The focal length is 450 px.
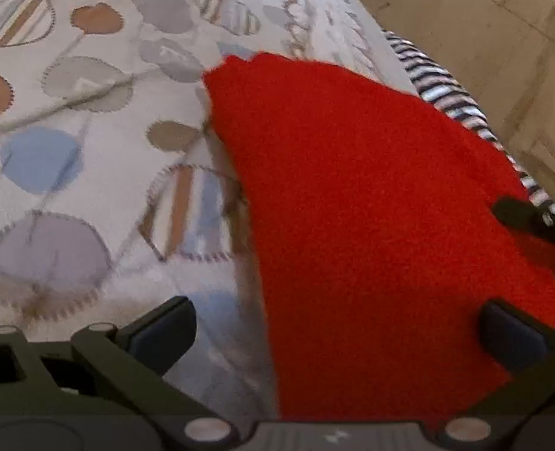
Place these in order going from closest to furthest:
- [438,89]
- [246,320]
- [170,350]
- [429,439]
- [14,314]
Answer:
1. [429,439]
2. [170,350]
3. [14,314]
4. [246,320]
5. [438,89]

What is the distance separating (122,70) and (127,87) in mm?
20

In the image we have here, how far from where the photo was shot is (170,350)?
4.86 inches

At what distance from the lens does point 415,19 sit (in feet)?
3.57

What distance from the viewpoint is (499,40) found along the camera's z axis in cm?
85.7

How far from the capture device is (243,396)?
7.53 inches

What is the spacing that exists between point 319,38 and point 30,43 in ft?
1.14

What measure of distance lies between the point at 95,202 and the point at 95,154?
0.123 feet

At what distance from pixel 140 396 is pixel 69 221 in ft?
0.52

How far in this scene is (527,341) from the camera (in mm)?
102

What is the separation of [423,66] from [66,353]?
2.507 ft

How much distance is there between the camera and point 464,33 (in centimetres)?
94.3

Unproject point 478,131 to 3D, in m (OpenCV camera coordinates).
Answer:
(0.309, -0.144, 0.628)

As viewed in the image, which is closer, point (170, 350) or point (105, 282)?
point (170, 350)

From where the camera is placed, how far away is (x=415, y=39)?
108.7 cm

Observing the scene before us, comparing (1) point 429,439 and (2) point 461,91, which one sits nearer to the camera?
(1) point 429,439

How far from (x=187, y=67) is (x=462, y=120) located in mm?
467

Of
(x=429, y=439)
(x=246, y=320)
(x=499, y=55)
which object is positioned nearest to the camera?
(x=429, y=439)

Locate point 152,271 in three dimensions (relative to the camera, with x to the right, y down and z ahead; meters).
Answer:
(-0.061, 0.023, 0.213)

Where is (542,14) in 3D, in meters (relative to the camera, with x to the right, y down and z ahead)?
(0.558, -0.452, 0.753)

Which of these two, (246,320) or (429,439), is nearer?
(429,439)

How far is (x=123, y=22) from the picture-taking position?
0.34 m

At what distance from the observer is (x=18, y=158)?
8.35 inches
